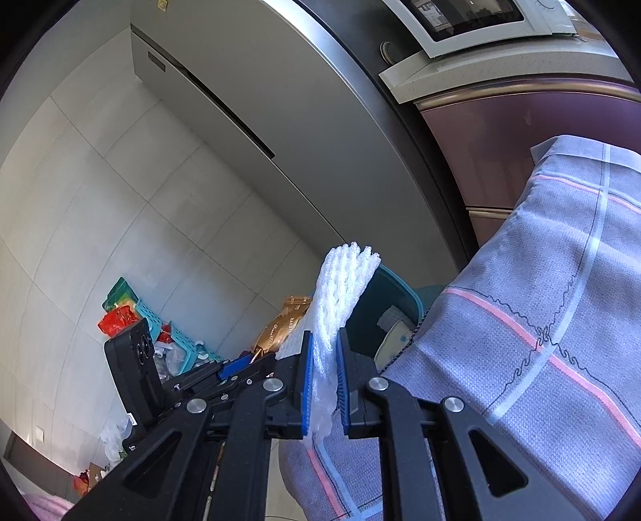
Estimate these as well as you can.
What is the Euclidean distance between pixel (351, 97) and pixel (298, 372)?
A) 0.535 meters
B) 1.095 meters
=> A
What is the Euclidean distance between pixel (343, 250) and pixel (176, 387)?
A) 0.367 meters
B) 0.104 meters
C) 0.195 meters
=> C
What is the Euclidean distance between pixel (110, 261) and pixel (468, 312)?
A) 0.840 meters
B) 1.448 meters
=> B
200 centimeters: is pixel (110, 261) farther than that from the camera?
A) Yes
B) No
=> B
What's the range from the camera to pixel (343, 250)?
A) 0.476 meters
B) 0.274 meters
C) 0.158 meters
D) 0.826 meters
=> C
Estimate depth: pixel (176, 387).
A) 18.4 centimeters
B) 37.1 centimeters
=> A
